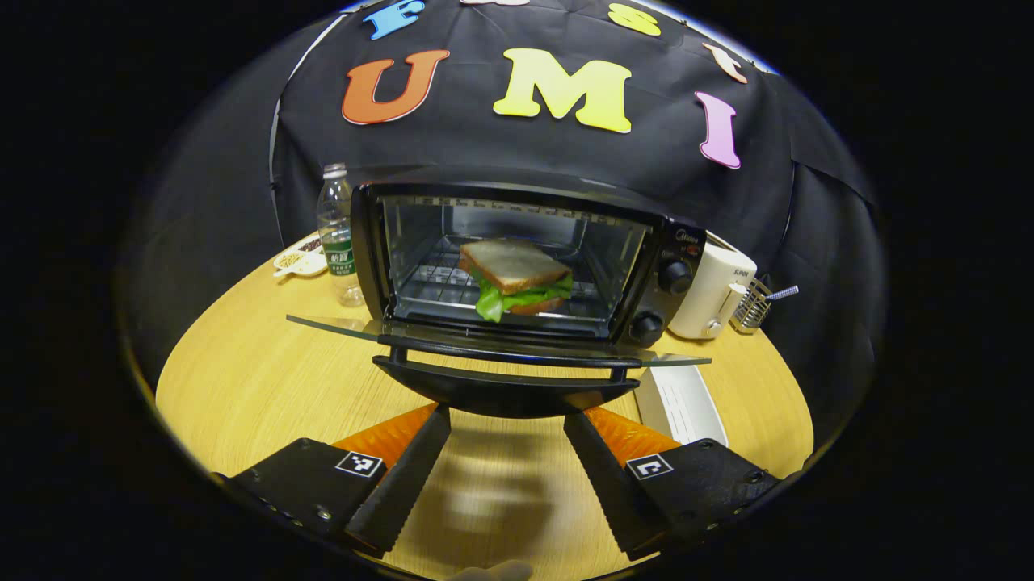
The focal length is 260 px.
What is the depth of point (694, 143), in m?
0.459
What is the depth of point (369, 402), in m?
0.200
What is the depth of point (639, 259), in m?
0.211
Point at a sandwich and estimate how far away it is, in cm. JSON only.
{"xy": [526, 281], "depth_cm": 24.4}
